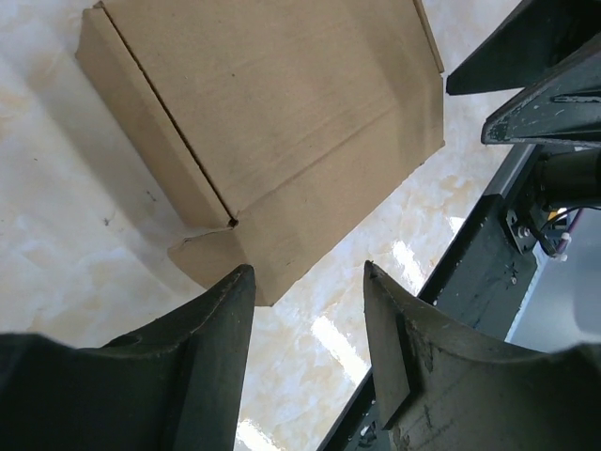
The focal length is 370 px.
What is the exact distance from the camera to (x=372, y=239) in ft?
0.900

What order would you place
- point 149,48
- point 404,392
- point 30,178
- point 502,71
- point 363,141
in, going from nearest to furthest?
point 404,392 < point 149,48 < point 30,178 < point 363,141 < point 502,71

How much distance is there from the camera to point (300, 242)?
0.173 m

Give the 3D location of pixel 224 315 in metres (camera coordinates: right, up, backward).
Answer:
(-0.021, -0.024, -0.097)

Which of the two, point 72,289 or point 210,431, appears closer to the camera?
point 210,431

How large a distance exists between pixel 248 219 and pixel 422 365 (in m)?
0.100

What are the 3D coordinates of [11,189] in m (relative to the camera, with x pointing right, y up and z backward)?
(-0.122, 0.015, -0.150)

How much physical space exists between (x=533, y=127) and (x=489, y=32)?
0.249 meters

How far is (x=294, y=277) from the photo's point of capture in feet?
0.581

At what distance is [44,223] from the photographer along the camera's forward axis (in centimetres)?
15.7

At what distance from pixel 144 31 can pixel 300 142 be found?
7.5 centimetres

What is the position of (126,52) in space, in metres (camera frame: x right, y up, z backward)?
(-0.064, 0.062, -0.129)

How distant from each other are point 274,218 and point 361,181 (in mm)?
57

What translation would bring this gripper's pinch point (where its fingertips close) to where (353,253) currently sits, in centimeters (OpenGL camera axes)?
(3.4, 0.0, -11.4)

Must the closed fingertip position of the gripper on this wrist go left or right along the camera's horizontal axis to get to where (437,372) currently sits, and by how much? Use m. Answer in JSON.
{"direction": "right", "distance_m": 0.021}

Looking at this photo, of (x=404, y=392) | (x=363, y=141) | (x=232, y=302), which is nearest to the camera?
(x=404, y=392)

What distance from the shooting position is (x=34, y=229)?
155mm

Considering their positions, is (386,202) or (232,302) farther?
(386,202)

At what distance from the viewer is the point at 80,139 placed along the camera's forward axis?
165 millimetres

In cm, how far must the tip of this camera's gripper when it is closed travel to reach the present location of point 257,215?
3.2

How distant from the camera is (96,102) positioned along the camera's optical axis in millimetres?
168

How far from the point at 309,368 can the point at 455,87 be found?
0.216m

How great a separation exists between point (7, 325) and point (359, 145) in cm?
17.7

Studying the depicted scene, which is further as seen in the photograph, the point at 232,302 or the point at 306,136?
the point at 306,136

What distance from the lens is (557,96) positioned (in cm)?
17.8

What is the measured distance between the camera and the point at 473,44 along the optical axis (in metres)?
0.357

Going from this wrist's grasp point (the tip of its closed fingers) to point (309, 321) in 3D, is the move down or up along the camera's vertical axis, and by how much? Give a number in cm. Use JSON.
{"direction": "down", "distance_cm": 4.4}
